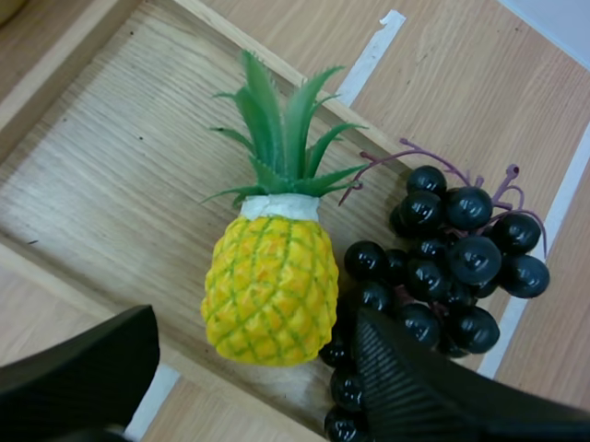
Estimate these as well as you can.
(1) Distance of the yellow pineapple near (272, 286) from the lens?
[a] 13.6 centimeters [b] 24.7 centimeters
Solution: [a]
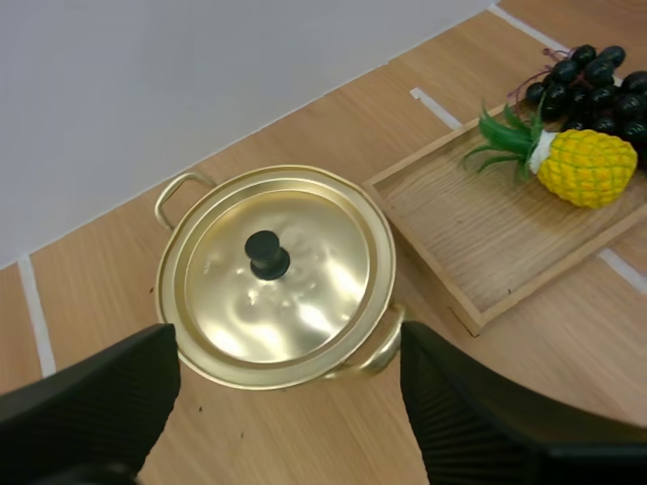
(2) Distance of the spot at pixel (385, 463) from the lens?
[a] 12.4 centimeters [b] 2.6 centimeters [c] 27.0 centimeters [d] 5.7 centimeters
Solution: [c]
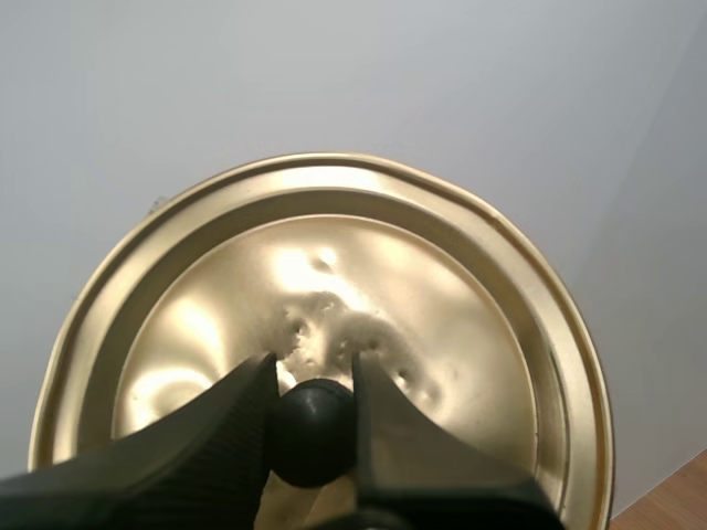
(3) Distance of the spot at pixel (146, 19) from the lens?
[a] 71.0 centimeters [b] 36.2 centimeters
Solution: [b]
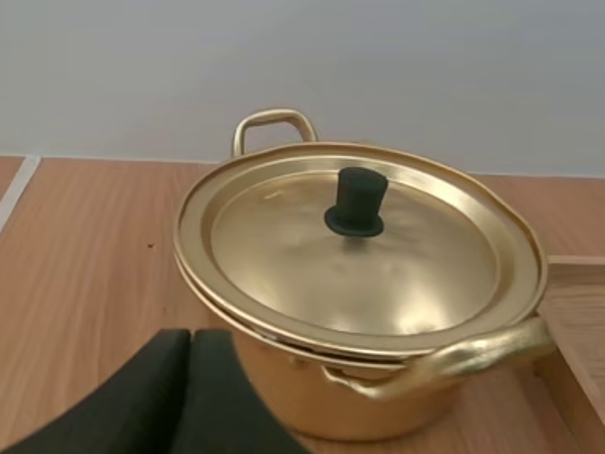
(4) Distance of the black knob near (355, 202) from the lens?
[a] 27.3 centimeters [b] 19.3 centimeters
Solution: [a]
